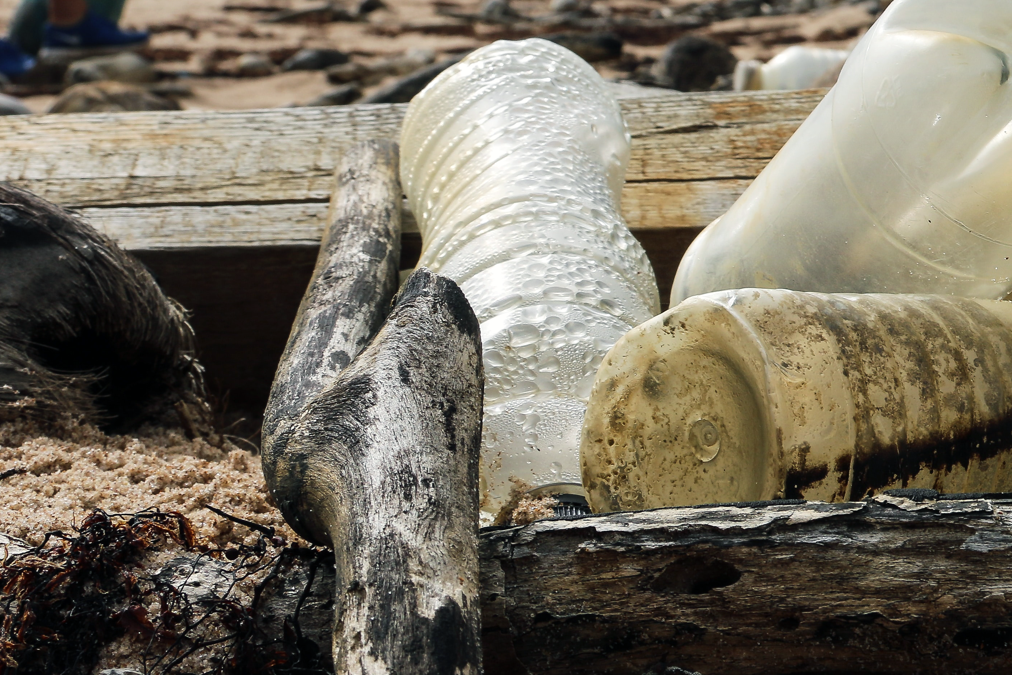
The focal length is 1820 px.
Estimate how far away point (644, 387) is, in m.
1.952
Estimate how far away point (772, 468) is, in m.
1.917
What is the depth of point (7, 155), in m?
2.831
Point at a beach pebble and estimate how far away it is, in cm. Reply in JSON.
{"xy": [110, 99], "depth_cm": 380.7}
